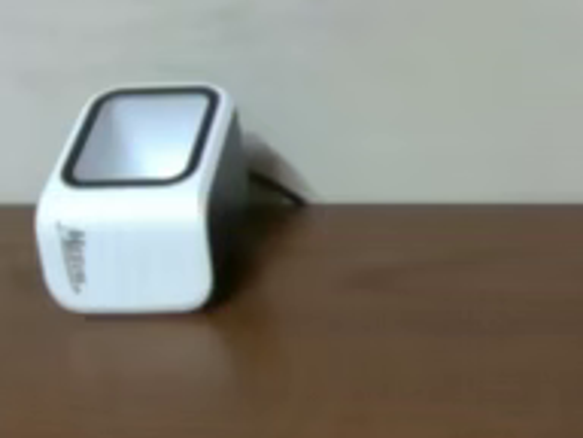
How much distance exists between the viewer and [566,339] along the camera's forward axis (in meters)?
0.46

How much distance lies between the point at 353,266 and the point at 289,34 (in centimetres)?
14.5

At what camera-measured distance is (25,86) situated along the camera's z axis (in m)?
0.68

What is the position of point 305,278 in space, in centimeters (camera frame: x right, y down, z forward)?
(0.9, 3.3, 55.6)

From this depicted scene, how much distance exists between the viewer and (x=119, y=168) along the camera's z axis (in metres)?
0.55

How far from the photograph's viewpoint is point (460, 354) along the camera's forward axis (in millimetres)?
459

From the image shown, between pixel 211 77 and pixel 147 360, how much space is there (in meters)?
0.21

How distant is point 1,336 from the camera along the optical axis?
540 mm

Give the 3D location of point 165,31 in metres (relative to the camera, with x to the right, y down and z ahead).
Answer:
(-0.069, -0.108, 0.632)

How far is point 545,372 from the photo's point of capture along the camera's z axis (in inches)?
17.06

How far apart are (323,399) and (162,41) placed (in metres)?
0.28

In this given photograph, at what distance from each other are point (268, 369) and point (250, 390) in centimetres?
1.8

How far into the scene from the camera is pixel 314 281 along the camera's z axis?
0.55 metres

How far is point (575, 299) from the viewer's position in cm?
49.2

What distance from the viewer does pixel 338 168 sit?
0.63 metres

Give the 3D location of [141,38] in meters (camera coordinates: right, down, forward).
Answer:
(-0.084, -0.105, 0.639)

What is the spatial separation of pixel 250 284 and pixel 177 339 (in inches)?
2.46
